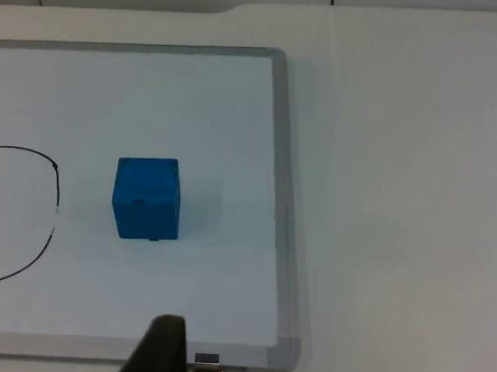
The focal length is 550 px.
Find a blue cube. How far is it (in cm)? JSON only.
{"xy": [148, 199], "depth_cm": 42.5}
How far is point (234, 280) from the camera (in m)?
0.438
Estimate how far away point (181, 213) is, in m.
0.483
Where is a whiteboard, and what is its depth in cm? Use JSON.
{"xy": [281, 201], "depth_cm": 49.3}
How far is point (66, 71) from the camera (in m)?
0.618
